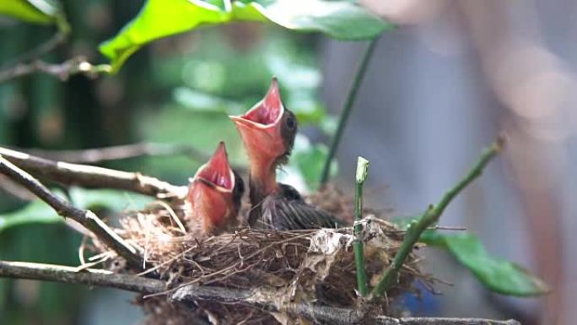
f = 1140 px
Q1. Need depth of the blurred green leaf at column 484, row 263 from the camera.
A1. It's 45.3 cm away.

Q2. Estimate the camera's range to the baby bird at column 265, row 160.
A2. That's 44.7 cm.

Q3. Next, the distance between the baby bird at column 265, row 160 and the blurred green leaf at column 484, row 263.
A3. Just about 9.7 cm.

